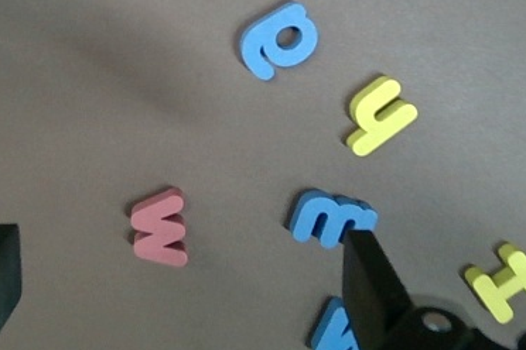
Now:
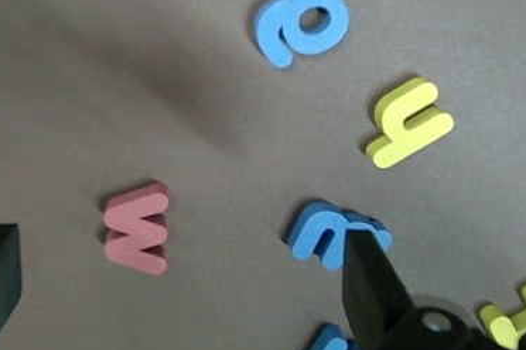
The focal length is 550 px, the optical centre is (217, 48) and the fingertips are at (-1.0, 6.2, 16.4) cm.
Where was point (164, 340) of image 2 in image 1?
[192, 325]
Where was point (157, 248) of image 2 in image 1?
[178, 244]
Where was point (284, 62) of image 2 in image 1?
[268, 75]
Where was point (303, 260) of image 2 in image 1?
[303, 242]
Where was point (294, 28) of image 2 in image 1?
[273, 46]
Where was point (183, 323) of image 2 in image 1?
[207, 308]
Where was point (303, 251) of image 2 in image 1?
[302, 234]
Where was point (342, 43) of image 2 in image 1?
[315, 53]
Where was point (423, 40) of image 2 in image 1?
[383, 44]
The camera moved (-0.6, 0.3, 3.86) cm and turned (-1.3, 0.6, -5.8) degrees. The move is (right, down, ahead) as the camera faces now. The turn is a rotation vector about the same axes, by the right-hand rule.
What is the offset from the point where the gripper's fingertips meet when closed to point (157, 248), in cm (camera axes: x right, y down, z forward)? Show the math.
Match in image 1: (178, 244)
Lens distortion: small
With the camera's turn undone = (178, 244) rotated by (1.3, -0.6, 5.8) degrees = (154, 225)
Disparity in y = 225 - 248 = -23 px
Pixels from centre = 225 - 48 = 177 px
Depth = (focal length * move down - pixels from centre * move ahead) / disparity = (550 * 0.3 - 177 * 3.86) / (-23) = (165 - 683.22) / (-23) = -518.22 / (-23) = 22.5 cm
Right of the camera = (x - centre x) * depth / focal length = (157 - 217) * 22.5 / 550 = -2.5 cm
Down from the camera = (y - centre y) * depth / focal length = (248 - 48) * 22.5 / 550 = 8.2 cm
From the fingertips = (right, down, depth) - fingertips = (-2.5, 8.2, 22.5) - (-1.0, 6.2, 16.4) = (-1.5, 2.0, 6.1) cm
Between the fingers? no
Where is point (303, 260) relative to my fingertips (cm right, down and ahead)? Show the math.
Match in image 1: (303, 242)
Lens distortion: small
With the camera's turn undone = (303, 242) rotated by (1.3, -0.6, 5.8) degrees = (277, 235)
Disparity in x = 277 - 303 = -26 px
Pixels from centre = 277 - 217 = 60 px
Depth = (focal length * move right - pixels from centre * move ahead) / disparity = (550 * (-0.6) - 60 * 3.86) / (-26) = (-330 - 231.6) / (-26) = -561.6 / (-26) = 21.6 cm
Right of the camera = (x - centre x) * depth / focal length = (303 - 217) * 21.6 / 550 = 3.4 cm
Down from the camera = (y - centre y) * depth / focal length = (260 - 48) * 21.6 / 550 = 8.3 cm
From the fingertips = (right, down, depth) - fingertips = (3.4, 8.3, 21.6) - (-1.0, 6.2, 16.4) = (4.4, 2.1, 5.2) cm
Between the fingers? no
